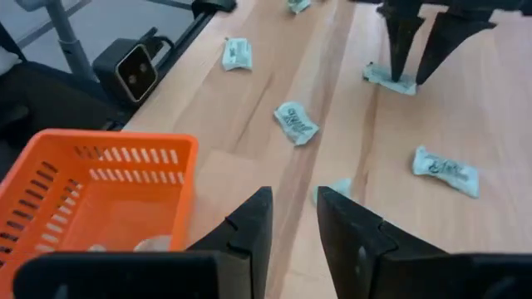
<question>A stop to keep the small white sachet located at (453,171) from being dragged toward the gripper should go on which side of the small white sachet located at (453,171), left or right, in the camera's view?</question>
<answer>left</answer>
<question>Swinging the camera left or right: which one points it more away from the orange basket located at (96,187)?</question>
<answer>right</answer>
